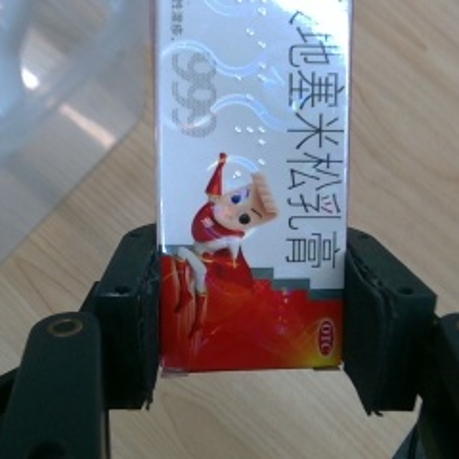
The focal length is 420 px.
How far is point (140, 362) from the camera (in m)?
0.074
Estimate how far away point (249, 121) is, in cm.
8.7
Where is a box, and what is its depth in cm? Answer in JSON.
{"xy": [251, 56], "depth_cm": 8.6}
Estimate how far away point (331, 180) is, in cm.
8.7
